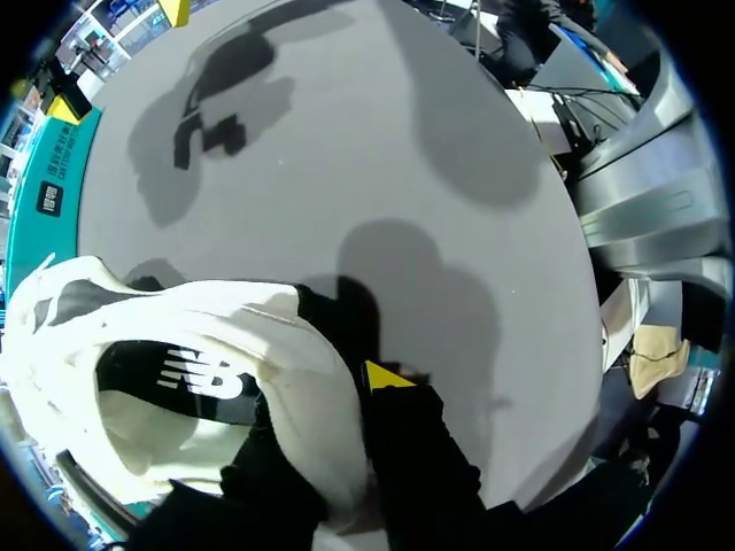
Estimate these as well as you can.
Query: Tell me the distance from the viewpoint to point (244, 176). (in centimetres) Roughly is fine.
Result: around 17 cm
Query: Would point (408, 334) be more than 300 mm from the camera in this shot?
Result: no
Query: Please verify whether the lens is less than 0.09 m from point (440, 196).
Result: no
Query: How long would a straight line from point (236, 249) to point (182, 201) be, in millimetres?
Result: around 83 mm
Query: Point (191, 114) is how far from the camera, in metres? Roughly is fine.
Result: around 0.18 m
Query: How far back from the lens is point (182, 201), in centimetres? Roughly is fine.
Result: around 17 cm
